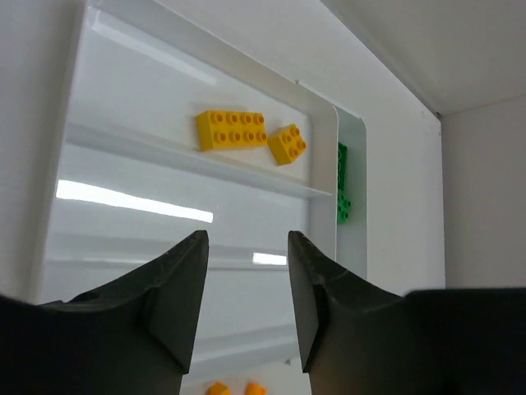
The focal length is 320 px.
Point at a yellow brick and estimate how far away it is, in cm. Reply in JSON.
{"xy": [288, 146], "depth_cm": 32.9}
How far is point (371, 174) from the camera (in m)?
0.496
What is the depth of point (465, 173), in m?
0.734
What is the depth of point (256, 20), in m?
0.346
